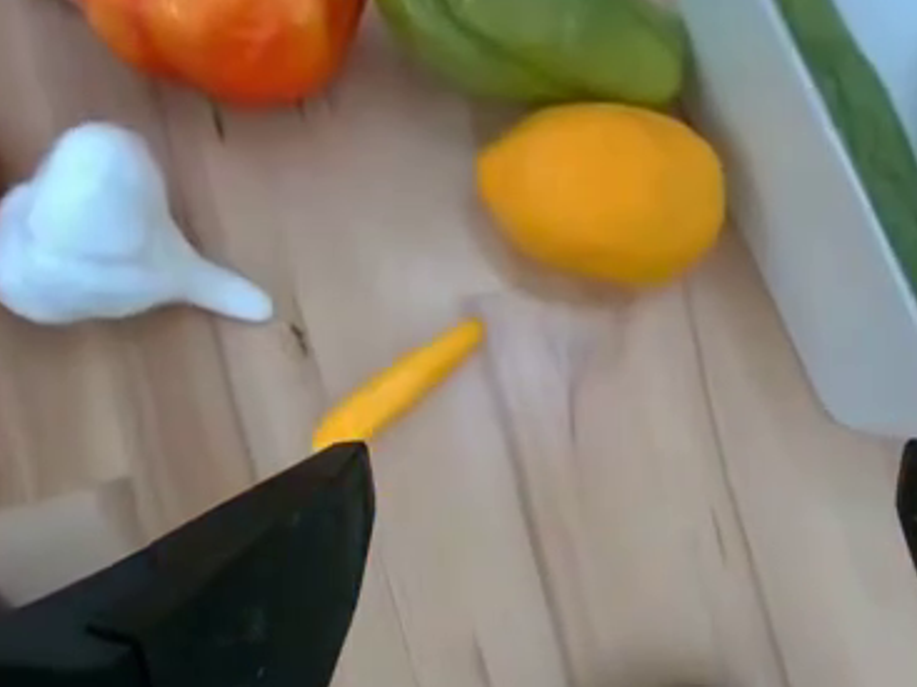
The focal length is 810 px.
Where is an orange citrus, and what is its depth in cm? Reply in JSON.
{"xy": [603, 188], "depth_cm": 23.6}
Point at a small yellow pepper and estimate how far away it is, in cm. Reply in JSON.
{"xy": [396, 383], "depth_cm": 25.4}
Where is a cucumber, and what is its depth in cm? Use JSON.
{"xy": [865, 136], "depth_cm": 25.8}
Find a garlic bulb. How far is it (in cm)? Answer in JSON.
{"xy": [93, 231], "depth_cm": 20.8}
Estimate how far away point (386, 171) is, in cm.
27.4
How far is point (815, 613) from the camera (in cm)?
28.0
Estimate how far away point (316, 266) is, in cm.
26.6
